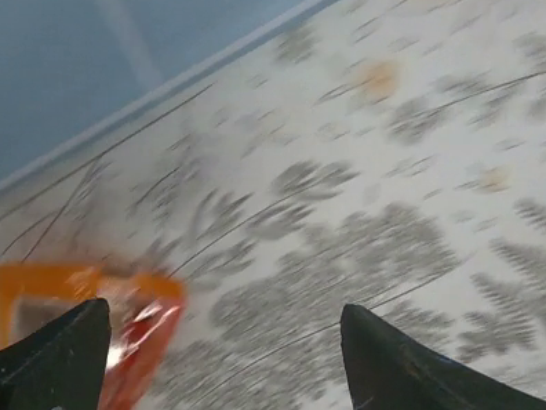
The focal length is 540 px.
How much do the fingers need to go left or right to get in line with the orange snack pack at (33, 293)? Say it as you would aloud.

left seventy-one millimetres

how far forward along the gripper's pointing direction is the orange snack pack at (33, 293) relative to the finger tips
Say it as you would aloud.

thirty-two millimetres

